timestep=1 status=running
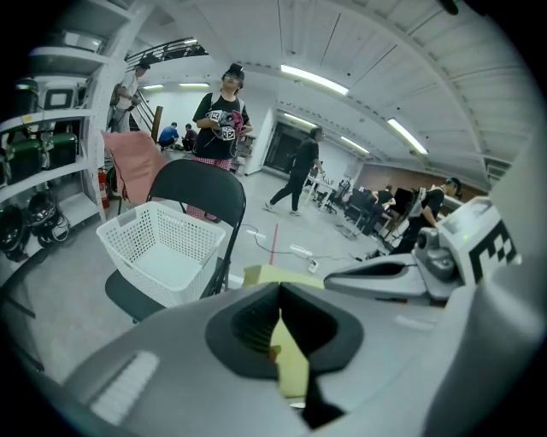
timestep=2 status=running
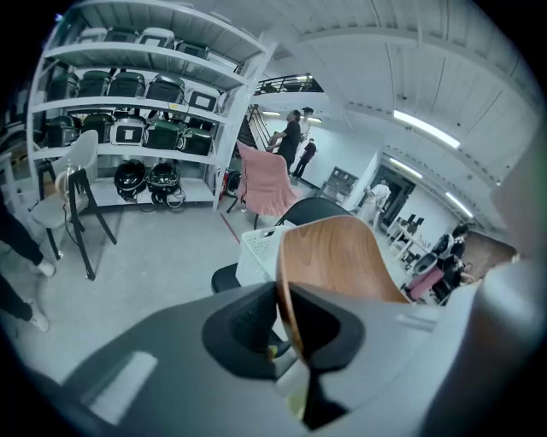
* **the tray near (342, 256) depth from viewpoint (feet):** 0.6
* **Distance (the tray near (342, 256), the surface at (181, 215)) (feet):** 4.8
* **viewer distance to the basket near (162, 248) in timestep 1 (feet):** 1.5
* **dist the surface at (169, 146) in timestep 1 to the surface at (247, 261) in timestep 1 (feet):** 13.9
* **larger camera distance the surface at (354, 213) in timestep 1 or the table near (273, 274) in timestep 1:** surface at (354, 213) in timestep 1
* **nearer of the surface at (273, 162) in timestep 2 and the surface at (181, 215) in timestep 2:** surface at (273, 162) in timestep 2
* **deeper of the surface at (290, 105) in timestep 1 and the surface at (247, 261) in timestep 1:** surface at (290, 105) in timestep 1
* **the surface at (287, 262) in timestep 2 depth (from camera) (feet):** 0.5
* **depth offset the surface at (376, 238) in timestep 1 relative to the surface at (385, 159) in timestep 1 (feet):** -2.9
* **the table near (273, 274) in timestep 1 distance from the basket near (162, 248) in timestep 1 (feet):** 1.7
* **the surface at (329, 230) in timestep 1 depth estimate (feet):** 8.1
